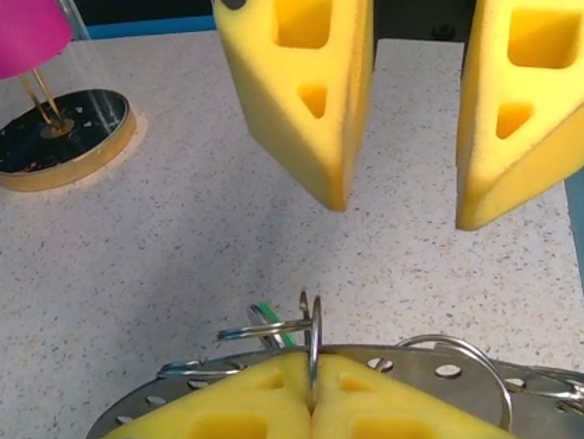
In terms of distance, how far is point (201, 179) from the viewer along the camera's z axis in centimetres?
49.3

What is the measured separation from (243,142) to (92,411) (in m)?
0.272

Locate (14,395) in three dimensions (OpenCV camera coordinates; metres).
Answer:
(-0.181, 0.115, 0.364)

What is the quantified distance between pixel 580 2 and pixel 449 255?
0.995ft

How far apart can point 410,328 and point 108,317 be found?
0.213m

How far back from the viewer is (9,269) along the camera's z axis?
0.455 meters

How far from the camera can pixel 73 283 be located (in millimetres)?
427

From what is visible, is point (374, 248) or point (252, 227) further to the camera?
point (252, 227)

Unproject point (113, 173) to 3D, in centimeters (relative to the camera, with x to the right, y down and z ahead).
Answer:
(-17.2, -4.5, 52.6)

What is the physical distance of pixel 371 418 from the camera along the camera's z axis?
2.85 inches

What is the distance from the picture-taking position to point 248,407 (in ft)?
0.244

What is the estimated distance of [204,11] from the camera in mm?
792

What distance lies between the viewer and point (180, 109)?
59.0 centimetres

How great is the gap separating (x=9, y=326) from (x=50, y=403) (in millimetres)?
87

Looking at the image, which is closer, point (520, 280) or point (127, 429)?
point (127, 429)

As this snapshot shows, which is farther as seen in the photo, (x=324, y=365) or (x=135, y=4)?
(x=135, y=4)

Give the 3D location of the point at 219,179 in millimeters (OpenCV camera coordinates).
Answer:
(-65, -37, 488)

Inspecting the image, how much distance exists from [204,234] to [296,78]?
1.178 feet

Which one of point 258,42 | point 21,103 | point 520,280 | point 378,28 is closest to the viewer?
point 258,42

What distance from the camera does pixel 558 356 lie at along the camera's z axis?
1.002ft

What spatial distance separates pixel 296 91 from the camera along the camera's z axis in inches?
3.44

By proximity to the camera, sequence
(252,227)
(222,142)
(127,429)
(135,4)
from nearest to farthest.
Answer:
(127,429), (252,227), (222,142), (135,4)

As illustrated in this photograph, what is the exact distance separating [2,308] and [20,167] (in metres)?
0.164
